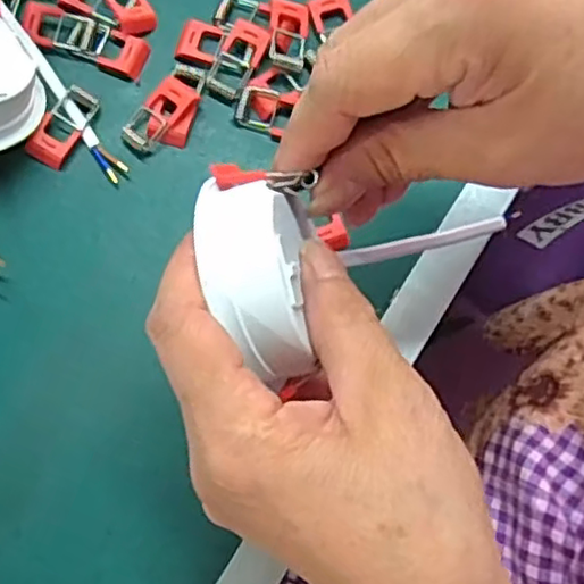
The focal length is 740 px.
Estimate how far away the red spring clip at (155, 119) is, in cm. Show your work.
Edge pixels: (194, 87), (139, 153)
Physical span ~ 3.8 cm
Span in the image = sqrt((194 - 139)**2 + (153 - 87)**2) = 86 px
Distance = focal length * physical span / span in the image = 740 * 3.8 / 86 = 32.7 cm
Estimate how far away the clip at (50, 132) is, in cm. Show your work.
Edge pixels: (86, 91), (39, 162)
Physical span ~ 3.8 cm
Span in the image = sqrt((86 - 39)**2 + (162 - 91)**2) = 85 px
Distance = focal length * physical span / span in the image = 740 * 3.8 / 85 = 33.1 cm
